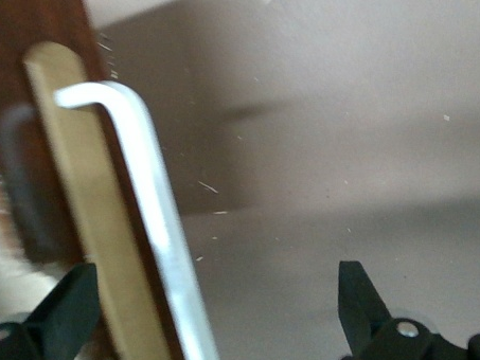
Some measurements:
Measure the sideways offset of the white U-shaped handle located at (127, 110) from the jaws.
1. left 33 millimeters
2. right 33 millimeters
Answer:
1
